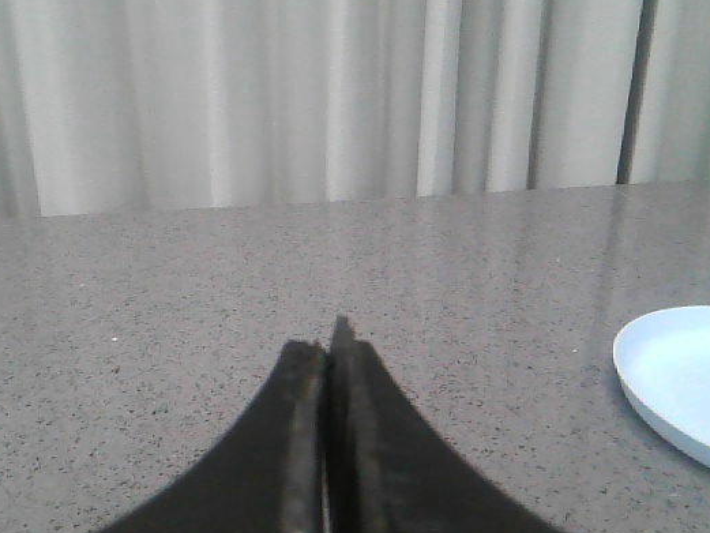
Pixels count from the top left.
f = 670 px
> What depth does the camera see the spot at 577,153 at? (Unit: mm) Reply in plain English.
From the viewpoint of this photo, the spot at 577,153 is 811 millimeters away.
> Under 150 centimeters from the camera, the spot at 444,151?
yes
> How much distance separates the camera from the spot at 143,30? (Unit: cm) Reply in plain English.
The estimated depth of the spot at 143,30 from the camera is 67.4 centimeters.
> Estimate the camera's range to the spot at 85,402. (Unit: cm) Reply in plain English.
The depth of the spot at 85,402 is 41.2 centimeters.
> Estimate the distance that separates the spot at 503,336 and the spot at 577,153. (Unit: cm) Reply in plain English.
The straight-line distance between the spot at 503,336 and the spot at 577,153 is 40.5 centimeters.
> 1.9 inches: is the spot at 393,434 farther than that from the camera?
yes
